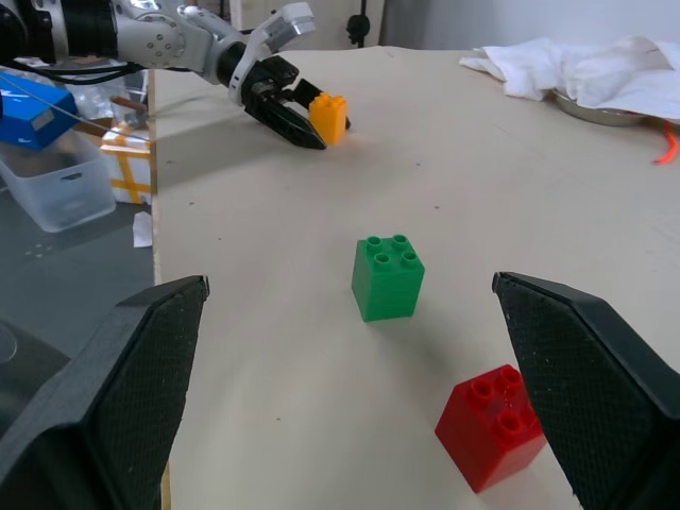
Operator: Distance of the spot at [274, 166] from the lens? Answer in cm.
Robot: 38.6 centimeters.
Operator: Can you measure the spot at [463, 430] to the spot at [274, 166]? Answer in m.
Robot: 0.283 meters.
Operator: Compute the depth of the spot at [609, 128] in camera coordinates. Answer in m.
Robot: 0.534 meters.
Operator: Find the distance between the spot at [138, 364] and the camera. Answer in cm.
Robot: 6.7 centimeters.
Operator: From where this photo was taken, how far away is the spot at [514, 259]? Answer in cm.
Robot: 29.8 centimeters.
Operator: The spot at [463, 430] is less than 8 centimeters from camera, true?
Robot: No.
